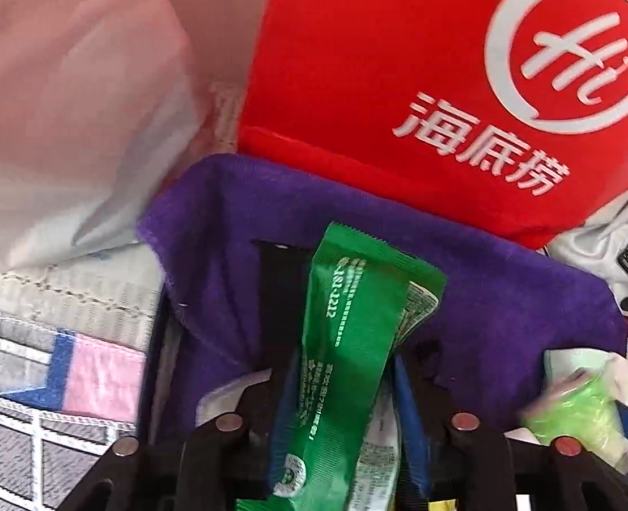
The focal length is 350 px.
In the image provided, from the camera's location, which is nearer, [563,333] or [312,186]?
[312,186]

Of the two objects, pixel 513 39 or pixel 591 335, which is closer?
pixel 513 39

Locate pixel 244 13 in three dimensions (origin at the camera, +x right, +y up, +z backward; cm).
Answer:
(-4.7, 15.1, -17.7)

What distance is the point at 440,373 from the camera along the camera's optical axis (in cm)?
18.1

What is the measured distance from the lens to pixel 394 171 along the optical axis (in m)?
0.166

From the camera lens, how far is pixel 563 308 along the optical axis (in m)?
0.224

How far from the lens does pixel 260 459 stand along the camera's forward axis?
6.9 cm

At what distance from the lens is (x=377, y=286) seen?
12.3cm

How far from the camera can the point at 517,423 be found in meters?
0.163

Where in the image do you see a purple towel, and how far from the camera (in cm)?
(493, 270), 20.6 cm

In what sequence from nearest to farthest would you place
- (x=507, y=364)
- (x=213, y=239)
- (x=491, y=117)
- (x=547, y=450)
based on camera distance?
1. (x=547, y=450)
2. (x=491, y=117)
3. (x=213, y=239)
4. (x=507, y=364)

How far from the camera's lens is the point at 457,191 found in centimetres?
17.2

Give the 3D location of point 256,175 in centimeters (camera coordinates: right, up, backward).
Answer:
(-2.8, 3.8, -16.2)

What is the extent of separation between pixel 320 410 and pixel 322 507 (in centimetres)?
3.4

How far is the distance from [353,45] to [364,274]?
0.279 ft

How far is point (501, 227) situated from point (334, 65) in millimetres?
144

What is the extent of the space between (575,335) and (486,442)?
0.235 m

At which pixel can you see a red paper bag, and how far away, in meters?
(436, 44), 0.102 meters

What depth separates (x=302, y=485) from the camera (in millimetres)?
96

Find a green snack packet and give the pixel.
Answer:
[352, 361]

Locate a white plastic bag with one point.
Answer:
(27,101)
